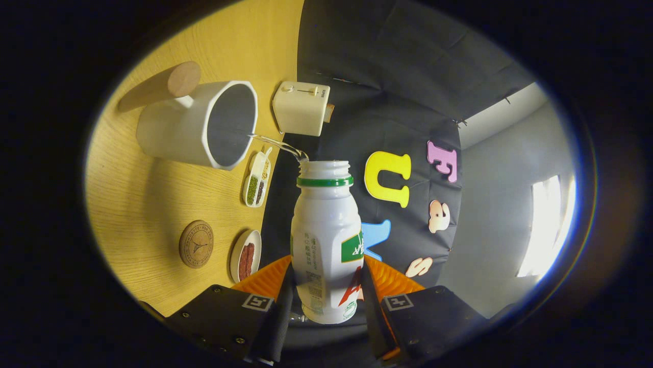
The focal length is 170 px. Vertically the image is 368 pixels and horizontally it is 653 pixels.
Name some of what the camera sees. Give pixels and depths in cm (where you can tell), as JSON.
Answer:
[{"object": "white cup", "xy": [204, 124]}, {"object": "white plastic bottle", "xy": [326, 239], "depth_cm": 9.3}, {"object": "clear stream", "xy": [278, 144]}, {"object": "counter", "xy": [148, 204]}]

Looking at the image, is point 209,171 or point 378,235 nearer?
point 209,171

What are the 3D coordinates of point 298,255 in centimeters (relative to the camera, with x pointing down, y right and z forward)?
(5.0, -2.1, 10.3)

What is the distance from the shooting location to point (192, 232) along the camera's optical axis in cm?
17.5

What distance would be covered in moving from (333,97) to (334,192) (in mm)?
968

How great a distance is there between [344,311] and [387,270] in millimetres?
63

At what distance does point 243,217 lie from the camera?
39.5 centimetres

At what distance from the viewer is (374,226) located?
2.772 ft

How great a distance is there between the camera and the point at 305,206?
99 millimetres

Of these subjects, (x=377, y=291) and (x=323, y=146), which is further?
(x=323, y=146)

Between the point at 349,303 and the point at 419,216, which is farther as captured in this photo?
the point at 419,216

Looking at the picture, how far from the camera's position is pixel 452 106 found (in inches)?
30.67

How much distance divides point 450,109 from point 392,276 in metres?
1.32

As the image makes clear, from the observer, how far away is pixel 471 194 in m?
1.10

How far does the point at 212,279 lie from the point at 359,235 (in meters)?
0.32

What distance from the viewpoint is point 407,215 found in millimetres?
887

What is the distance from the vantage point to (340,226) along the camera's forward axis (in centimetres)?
9.6

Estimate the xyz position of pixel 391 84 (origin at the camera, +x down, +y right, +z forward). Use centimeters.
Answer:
(-72.8, 36.6, 75.9)
